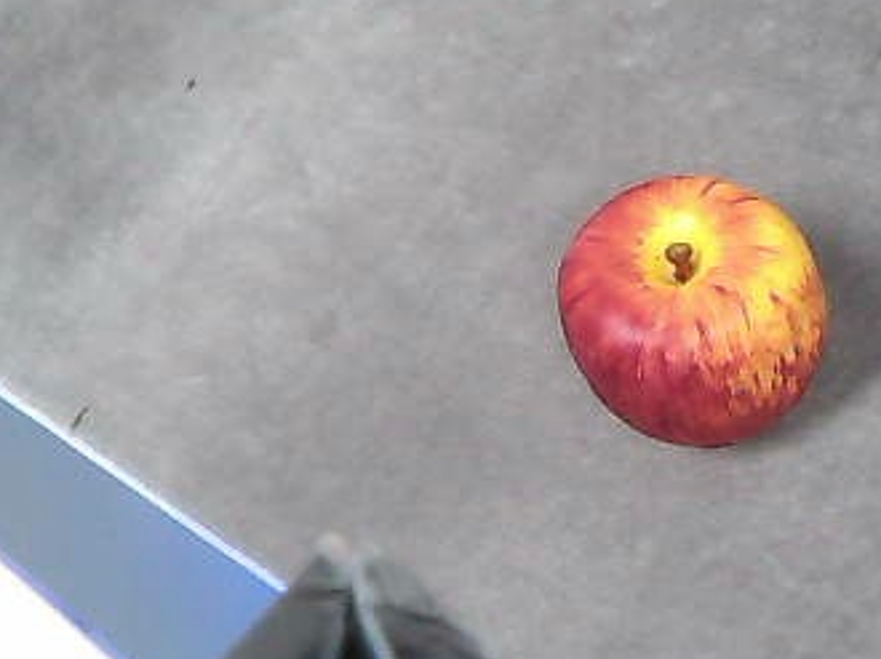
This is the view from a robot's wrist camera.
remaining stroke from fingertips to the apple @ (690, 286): 18.3 centimeters
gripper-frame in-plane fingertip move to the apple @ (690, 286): 8.9 centimeters right, then 2.6 centimeters down
